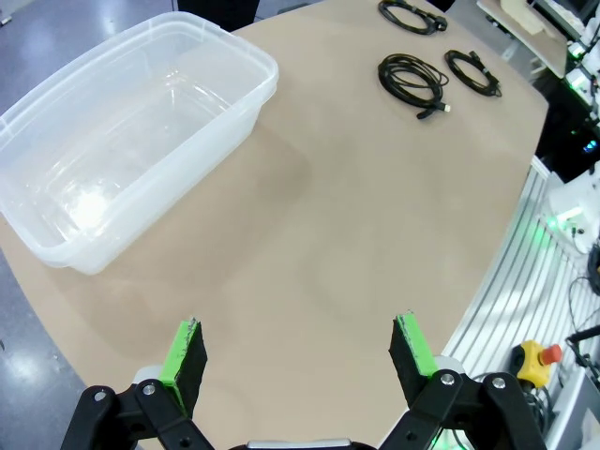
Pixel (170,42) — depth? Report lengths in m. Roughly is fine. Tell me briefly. Seen from the camera, pixel (170,42) lies at a depth of 0.41m.
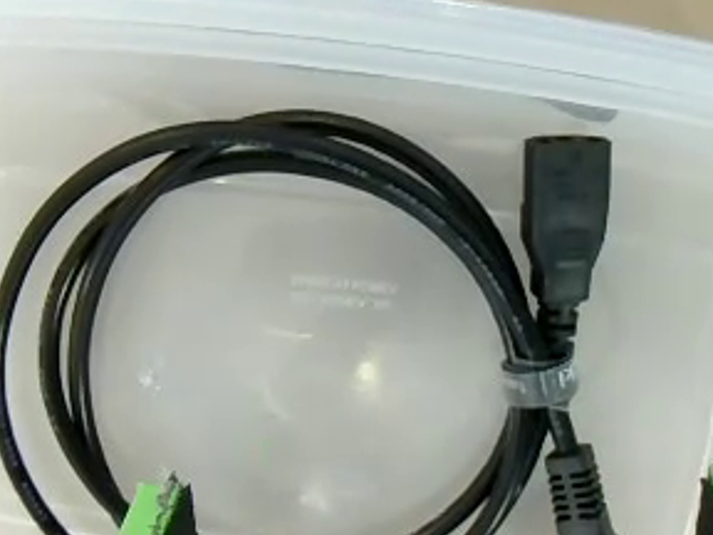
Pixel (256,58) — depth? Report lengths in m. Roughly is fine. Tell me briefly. Seen from the camera, pixel (256,58) lies at a depth of 0.23m.
